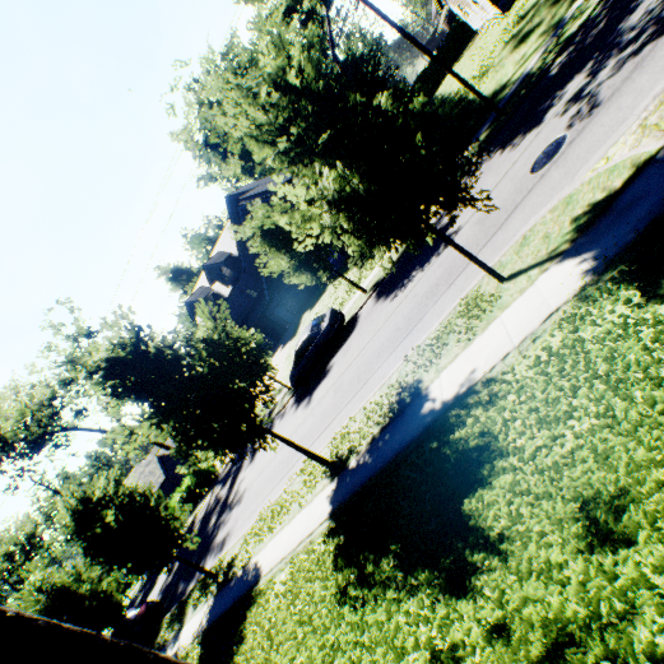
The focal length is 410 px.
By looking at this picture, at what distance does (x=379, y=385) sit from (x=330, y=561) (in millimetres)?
4719

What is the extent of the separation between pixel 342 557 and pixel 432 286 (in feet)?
26.0

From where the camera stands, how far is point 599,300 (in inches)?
217

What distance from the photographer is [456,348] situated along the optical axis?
850 cm

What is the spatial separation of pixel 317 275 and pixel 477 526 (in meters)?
17.4

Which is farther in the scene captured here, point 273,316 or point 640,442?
point 273,316

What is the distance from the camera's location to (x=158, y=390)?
33.2 ft

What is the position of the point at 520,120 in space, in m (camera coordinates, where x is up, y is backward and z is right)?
(7.37, -13.89, 6.57)

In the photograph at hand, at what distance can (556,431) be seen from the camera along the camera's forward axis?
4681mm

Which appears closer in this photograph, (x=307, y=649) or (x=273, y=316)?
(x=307, y=649)

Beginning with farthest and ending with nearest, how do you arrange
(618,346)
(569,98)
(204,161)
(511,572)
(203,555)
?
(204,161), (203,555), (569,98), (618,346), (511,572)

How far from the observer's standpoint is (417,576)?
5.38m

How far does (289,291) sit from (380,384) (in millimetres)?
28334

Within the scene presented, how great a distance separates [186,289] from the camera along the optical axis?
229ft

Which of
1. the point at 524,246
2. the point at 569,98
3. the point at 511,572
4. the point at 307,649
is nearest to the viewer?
the point at 511,572

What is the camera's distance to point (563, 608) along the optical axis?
3266mm

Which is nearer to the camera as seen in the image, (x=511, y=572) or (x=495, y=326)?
(x=511, y=572)

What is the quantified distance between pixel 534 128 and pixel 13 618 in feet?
52.1

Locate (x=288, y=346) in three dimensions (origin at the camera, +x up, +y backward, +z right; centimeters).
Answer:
(-117, -3511, -366)

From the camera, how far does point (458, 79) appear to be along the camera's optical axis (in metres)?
15.7

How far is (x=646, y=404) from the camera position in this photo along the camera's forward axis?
365 cm

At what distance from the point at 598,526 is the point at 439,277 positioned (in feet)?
31.3

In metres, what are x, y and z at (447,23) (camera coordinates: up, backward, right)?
(46.53, -60.46, 17.54)
